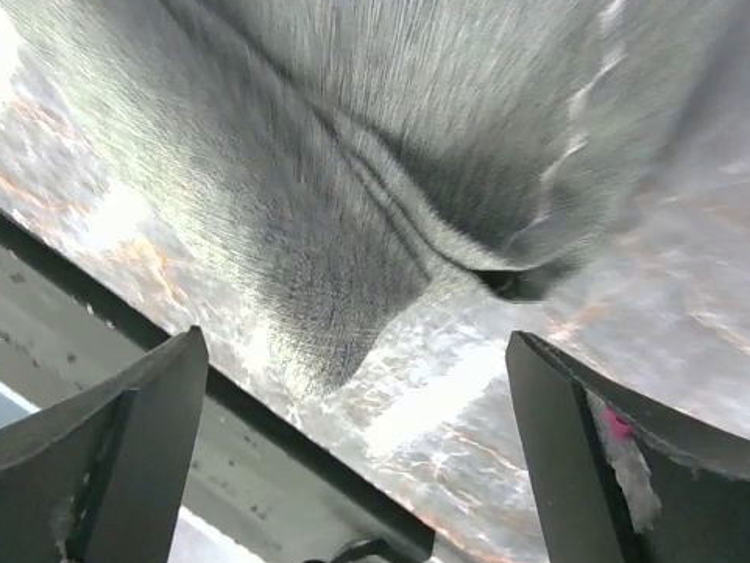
Query: How far would my fingertips travel in a straight line to get to the cloth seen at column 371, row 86? (Unit: inches) Use a full sentence.
Result: The cloth is located 2.9 in from the end effector's fingertips.
